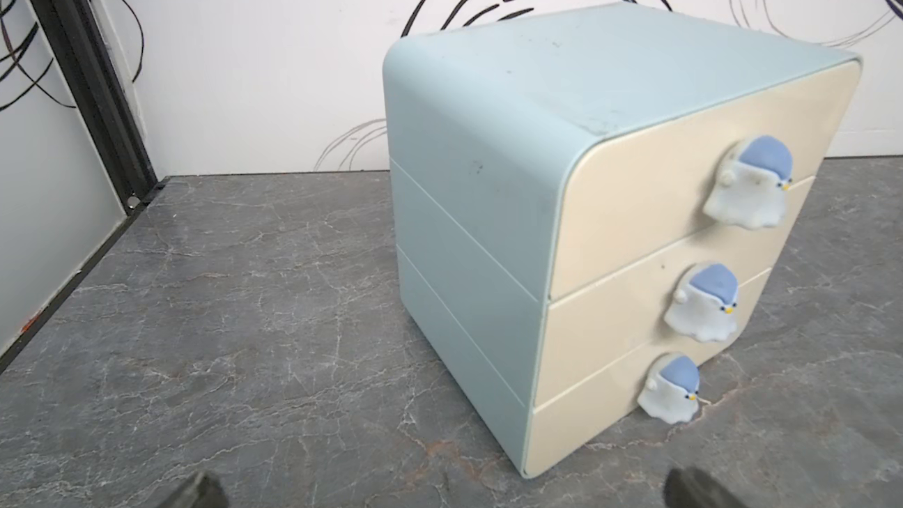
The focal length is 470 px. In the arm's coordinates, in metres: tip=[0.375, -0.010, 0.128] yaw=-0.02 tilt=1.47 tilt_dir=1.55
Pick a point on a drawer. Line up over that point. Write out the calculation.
Drawer: at (642, 180)
Spot straight below the gripper: below the picture
Offset right in the picture: about 0.065 m
Offset up in the picture: about 0.083 m
Picture right, in the arm's axes = (cos(yaw), sin(yaw)) = (cos(-0.02), sin(-0.02)) = (1.000, -0.020)
Picture up, in the arm's axes = (-sin(yaw), cos(yaw)) = (0.020, 1.000)
Move = offset right * picture right + offset up * picture up = 0.065 * (1.000, -0.020) + 0.083 * (0.020, 1.000) = (0.067, 0.082) m
New position = tip + move = (0.375, -0.010) + (0.067, 0.082) = (0.442, 0.072) m
Distance to move = sqrt(0.067^2 + 0.082^2) = 0.106 m
Lined up before the move (within 0.02 m)? 0.106 >= 0.02, so no
